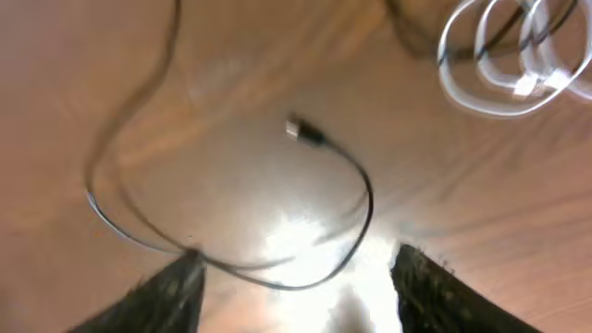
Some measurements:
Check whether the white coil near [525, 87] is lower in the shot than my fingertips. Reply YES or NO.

NO.

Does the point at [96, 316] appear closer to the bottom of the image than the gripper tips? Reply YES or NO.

YES.

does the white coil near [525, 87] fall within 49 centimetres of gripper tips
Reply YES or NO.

YES.

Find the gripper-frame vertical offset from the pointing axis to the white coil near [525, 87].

Up 2.2 centimetres.

